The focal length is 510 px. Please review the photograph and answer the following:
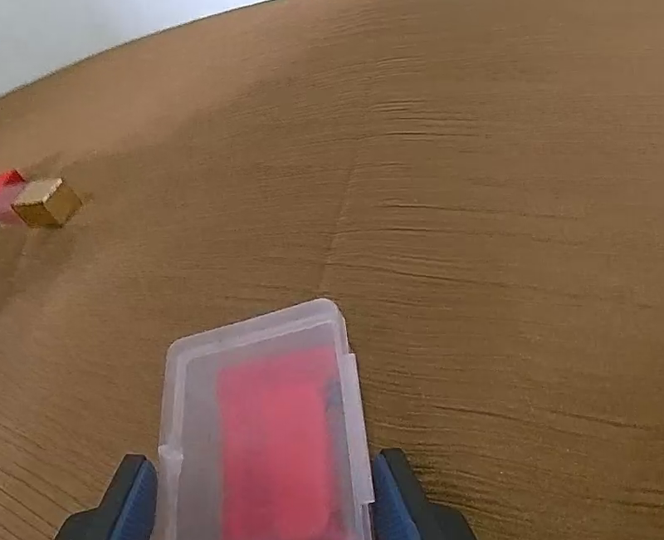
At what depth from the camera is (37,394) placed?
6.78 inches

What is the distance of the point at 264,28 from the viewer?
1.119 ft

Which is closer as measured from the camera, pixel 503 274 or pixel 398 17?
pixel 503 274

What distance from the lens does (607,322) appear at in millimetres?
125

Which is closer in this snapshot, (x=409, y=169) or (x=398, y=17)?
(x=409, y=169)

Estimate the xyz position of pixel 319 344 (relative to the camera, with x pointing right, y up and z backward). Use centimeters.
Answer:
(-0.3, -1.8, -12.3)

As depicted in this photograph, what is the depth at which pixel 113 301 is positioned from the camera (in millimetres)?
192

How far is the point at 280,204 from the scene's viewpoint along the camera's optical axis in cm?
19.8

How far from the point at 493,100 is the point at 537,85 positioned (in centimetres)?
2.4

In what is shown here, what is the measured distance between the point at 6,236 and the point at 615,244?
0.316m

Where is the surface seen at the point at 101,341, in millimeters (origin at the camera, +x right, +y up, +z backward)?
(-88, -26, -180)

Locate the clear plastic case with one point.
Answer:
[267,444]

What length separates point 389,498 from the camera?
91 mm

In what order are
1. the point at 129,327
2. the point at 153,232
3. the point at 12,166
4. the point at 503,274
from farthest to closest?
the point at 12,166
the point at 153,232
the point at 129,327
the point at 503,274

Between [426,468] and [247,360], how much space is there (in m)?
0.051

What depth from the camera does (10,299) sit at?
0.222 m

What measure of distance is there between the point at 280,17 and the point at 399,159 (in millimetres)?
221

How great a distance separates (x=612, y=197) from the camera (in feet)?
0.500
